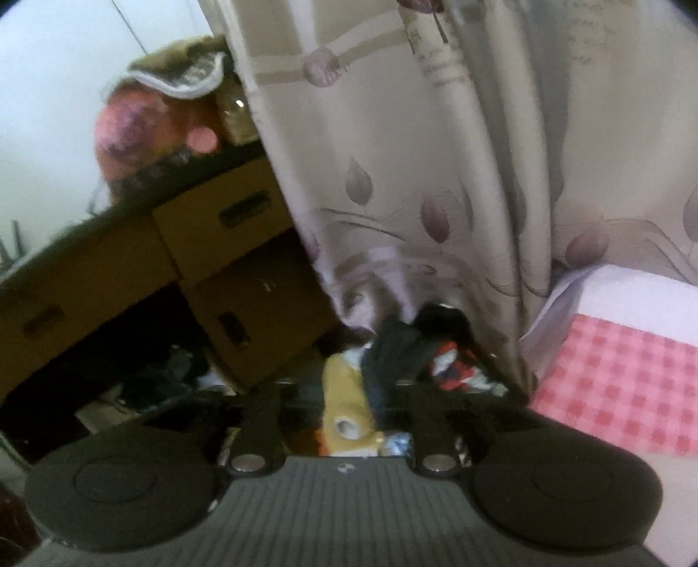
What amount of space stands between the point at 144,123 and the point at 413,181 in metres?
0.49

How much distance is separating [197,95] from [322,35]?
24.5 centimetres

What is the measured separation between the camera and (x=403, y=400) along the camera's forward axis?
89 millimetres

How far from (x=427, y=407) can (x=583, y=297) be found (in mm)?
309

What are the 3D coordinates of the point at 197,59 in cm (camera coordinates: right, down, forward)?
(-28.0, -44.0, 45.5)

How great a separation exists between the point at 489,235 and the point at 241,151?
0.41 metres

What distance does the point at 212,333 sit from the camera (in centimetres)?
59.8

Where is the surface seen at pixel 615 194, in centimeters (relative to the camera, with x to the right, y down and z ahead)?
(27.4, -9.9, 23.6)

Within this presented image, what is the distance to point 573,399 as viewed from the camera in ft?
0.63

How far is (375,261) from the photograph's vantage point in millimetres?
628

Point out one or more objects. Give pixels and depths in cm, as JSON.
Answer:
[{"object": "leaf-patterned curtain", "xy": [436, 175], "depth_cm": 42.2}]

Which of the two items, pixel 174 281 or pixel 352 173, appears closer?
pixel 174 281

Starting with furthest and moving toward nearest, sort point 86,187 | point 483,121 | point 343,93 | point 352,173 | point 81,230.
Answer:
point 86,187
point 352,173
point 343,93
point 81,230
point 483,121

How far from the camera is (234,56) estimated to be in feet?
1.45

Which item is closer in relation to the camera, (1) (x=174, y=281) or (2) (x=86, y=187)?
(1) (x=174, y=281)

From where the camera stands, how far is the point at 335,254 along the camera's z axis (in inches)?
24.39

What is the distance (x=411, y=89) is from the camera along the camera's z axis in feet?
1.17

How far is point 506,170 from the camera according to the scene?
0.987 ft
